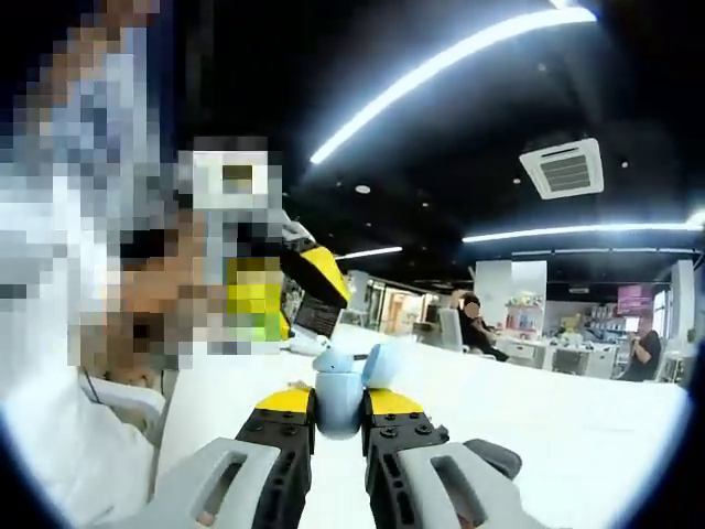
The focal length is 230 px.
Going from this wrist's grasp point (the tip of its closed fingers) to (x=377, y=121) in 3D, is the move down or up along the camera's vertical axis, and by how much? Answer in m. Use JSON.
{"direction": "up", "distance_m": 1.678}

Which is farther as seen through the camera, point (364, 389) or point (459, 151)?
point (459, 151)

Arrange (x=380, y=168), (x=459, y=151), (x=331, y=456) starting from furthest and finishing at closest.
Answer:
1. (x=380, y=168)
2. (x=459, y=151)
3. (x=331, y=456)

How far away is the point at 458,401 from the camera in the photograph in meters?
0.406

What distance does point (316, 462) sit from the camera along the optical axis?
0.191 metres

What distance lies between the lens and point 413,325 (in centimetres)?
535.0

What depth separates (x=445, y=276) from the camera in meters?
5.464

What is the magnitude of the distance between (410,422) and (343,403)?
31 mm

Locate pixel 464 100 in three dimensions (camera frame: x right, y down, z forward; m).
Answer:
(1.050, -1.543, 1.358)

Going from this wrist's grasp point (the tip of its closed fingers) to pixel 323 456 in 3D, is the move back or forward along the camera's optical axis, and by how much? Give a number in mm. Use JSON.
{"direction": "forward", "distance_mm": 76}

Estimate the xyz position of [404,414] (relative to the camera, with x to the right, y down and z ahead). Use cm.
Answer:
(2.4, 5.3, 7.8)

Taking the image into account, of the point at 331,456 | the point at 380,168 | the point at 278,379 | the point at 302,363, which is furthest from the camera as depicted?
the point at 380,168

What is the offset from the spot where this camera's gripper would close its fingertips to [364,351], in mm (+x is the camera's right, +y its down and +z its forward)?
(70, 220, 734)

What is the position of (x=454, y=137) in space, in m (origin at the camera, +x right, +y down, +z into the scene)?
(1.132, -1.444, 1.841)

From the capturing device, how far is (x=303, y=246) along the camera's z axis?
18.9cm

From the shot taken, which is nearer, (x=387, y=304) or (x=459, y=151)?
(x=459, y=151)

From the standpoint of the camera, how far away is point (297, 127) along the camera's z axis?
2.251 m

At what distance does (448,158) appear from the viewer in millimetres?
2190

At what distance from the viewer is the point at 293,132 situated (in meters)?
2.359

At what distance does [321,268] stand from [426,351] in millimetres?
1050

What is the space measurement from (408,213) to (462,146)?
186.6 centimetres

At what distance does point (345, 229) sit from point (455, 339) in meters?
3.828

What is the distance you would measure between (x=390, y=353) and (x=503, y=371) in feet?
2.864

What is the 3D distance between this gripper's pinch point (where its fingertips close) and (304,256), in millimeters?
99

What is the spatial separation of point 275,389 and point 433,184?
313.3 centimetres

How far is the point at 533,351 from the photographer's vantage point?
207.3 cm
